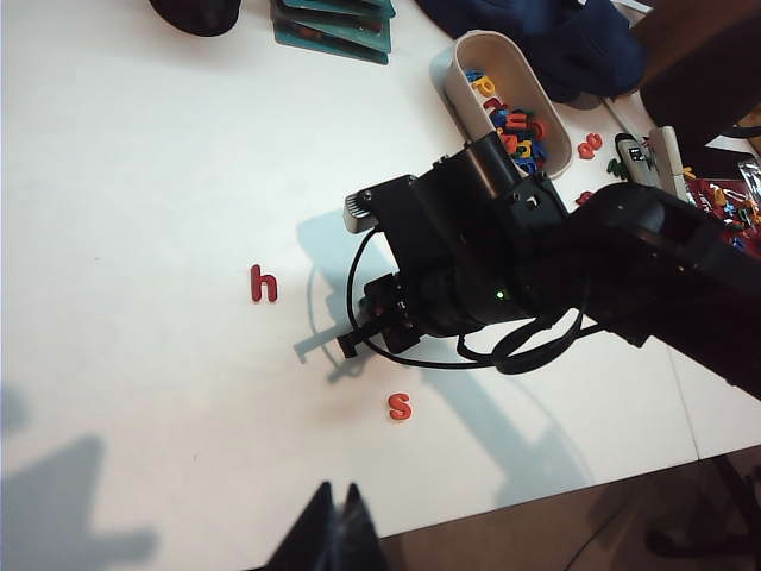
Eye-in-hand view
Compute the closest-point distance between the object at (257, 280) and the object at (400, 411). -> around 13 cm
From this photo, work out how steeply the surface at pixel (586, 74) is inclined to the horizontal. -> around 79 degrees
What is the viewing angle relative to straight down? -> around 32 degrees
